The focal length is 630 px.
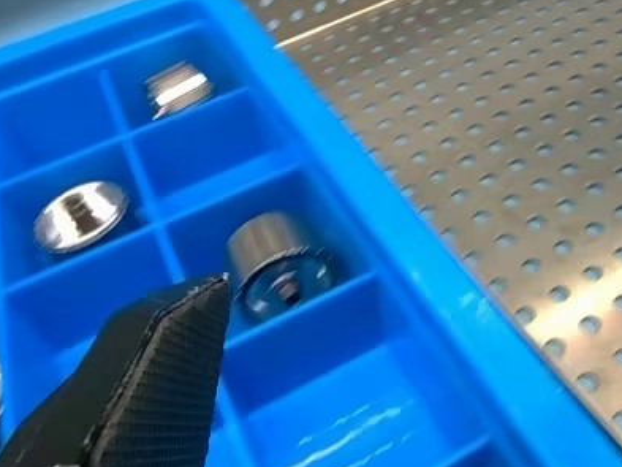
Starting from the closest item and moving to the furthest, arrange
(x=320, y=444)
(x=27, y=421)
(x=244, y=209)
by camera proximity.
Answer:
(x=27, y=421) < (x=320, y=444) < (x=244, y=209)

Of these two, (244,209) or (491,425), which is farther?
(244,209)

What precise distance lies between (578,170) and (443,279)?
0.141 m

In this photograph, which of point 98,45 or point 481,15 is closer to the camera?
point 98,45

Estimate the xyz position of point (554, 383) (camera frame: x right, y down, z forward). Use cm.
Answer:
(5.3, 3.3, 13.3)

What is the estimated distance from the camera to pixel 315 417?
19.4cm

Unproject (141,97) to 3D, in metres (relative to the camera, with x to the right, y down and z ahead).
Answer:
(-0.077, -0.063, 0.290)

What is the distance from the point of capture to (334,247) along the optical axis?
0.698ft

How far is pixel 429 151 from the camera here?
0.287 m

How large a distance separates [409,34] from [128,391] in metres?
0.328

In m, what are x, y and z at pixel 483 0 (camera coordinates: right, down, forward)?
(0.108, -0.146, 0.373)

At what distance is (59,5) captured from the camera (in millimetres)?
429

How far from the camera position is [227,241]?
22.5 cm

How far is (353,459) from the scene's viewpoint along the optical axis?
7.22 inches

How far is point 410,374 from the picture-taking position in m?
0.192

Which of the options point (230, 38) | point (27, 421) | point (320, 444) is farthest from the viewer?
point (230, 38)

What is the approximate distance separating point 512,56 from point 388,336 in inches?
7.90

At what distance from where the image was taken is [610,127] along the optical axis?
0.278 metres

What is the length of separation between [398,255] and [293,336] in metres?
0.041

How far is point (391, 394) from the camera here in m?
0.194

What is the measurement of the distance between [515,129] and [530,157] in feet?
0.069

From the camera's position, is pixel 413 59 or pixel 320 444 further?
pixel 413 59

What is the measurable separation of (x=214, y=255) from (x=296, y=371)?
0.055 meters
